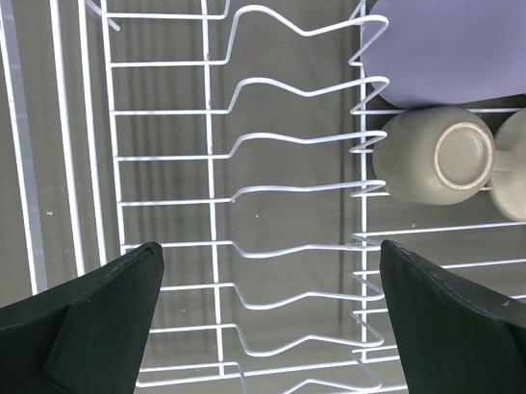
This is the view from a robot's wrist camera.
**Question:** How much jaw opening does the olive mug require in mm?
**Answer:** Just about 74 millimetres.

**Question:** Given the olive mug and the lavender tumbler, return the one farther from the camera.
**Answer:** The olive mug is more distant.

